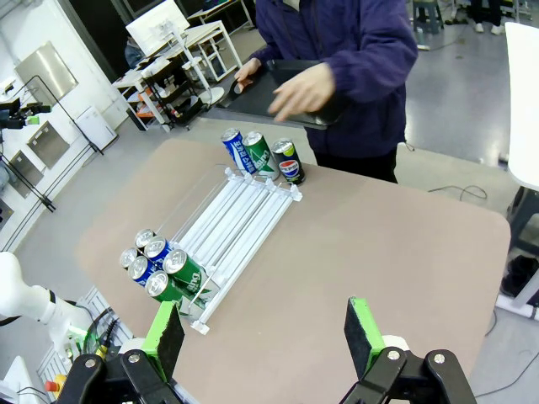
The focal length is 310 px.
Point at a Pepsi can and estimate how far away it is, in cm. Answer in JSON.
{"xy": [283, 149], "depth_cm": 66.1}
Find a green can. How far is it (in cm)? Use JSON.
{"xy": [189, 275], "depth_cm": 54.1}
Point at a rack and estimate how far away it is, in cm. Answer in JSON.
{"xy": [227, 227], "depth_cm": 72.8}
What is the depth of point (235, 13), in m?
4.33
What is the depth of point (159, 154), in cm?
111.6
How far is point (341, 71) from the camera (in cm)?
54.1
